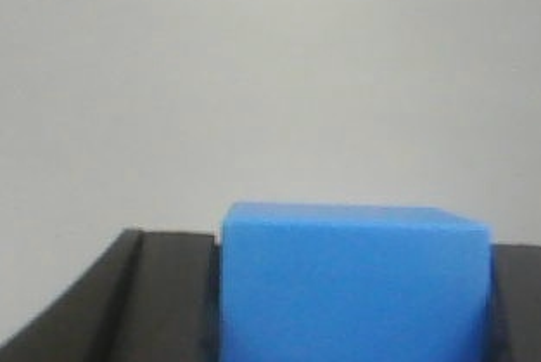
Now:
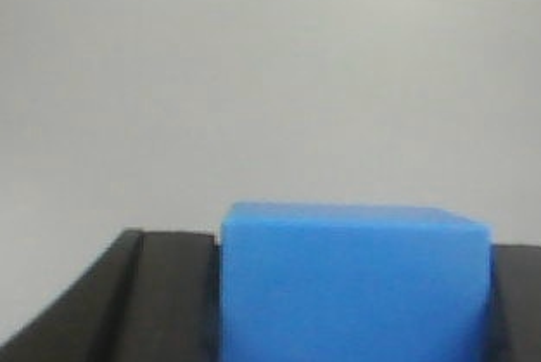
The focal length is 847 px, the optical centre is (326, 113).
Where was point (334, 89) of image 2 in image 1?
[213, 32]
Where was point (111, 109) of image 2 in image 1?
out of view
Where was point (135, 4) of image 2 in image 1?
out of view
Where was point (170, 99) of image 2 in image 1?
[50, 57]
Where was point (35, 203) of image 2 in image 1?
out of view
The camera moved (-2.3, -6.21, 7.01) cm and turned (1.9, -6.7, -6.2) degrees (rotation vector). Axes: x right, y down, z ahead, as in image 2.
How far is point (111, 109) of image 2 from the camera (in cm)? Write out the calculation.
In image 1: out of view, so can't triangulate
Estimated depth ≈ 135.0 cm
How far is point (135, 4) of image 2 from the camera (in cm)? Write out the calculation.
In image 1: out of view, so can't triangulate
Estimated depth ≈ 152.7 cm
